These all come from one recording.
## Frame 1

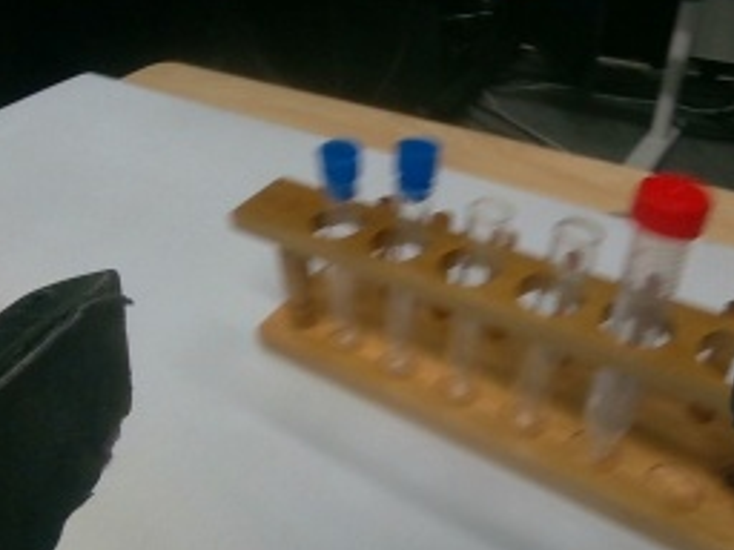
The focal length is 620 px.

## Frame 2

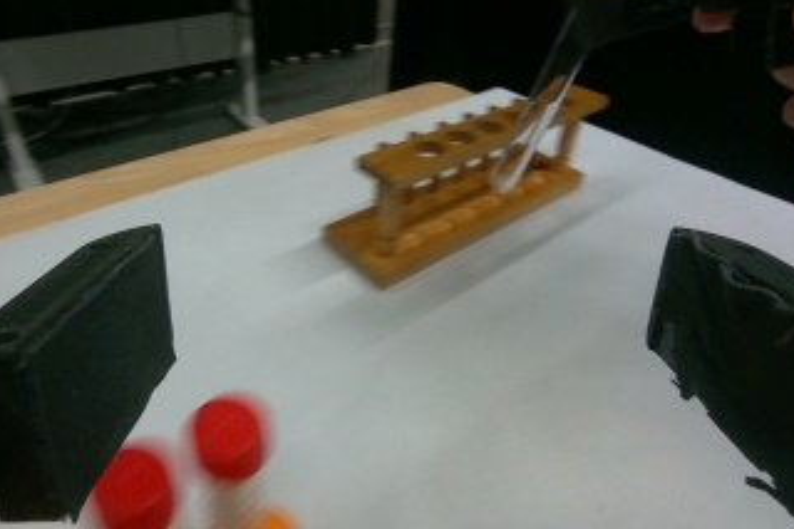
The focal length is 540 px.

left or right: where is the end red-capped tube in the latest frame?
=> left
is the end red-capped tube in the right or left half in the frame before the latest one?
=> right
